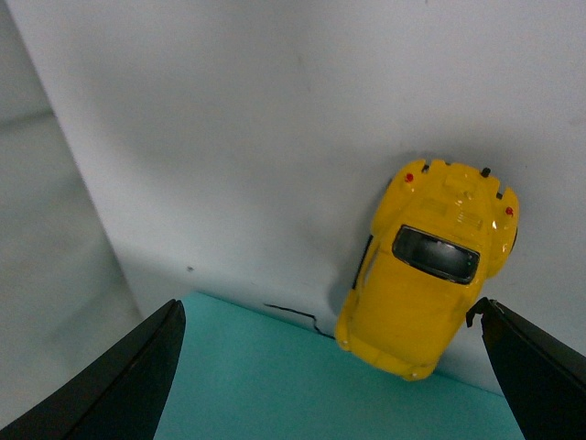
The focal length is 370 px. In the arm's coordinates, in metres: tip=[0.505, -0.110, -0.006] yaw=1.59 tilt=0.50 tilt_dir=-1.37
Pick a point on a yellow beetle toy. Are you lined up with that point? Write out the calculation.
Yellow beetle toy: pixel (430, 270)
Spot straight below the gripper: (366, 236)
Error right in the picture ≈ 0.024 m
Error up in the picture ≈ 0.002 m
Picture right, in the arm's axes = (cos(yaw), sin(yaw)) = (cos(1.59), sin(1.59)) = (-0.019, 1.000)
Picture up, in the arm's axes = (-sin(yaw), cos(yaw)) = (-1.000, -0.019)
Move = error right × picture right + error up × picture up = 0.024 × (-0.019, 1.000) + 0.002 × (-1.000, -0.019) = (-0.002, 0.024) m
Goal = tip + move = (0.505, -0.110) + (-0.002, 0.024) = (0.503, -0.086) m
Distance to move = √((-0.002)² + 0.024²) = 0.024 m
Lined up (within 0.02 m)? 0.024 ≥ 0.02, so no
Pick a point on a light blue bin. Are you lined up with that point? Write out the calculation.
Light blue bin: pixel (302, 385)
Spot straight below the gripper: (366, 236)
Error right in the picture ≈ -0.015 m
Error up in the picture ≈ -0.087 m
Picture right, in the arm's axes = (cos(yaw), sin(yaw)) = (cos(1.59), sin(1.59)) = (-0.019, 1.000)
Picture up, in the arm's axes = (-sin(yaw), cos(yaw)) = (-1.000, -0.019)
Move = error right × picture right + error up × picture up = -0.015 × (-0.019, 1.000) + (-0.087) × (-1.000, -0.019) = (0.087, -0.013) m
Goal = tip + move = (0.505, -0.110) + (0.087, -0.013) = (0.592, -0.123) m
Distance to move = √(0.087² + (-0.013)²) = 0.088 m
Lined up (within 0.02 m)? 0.088 ≥ 0.02, so no
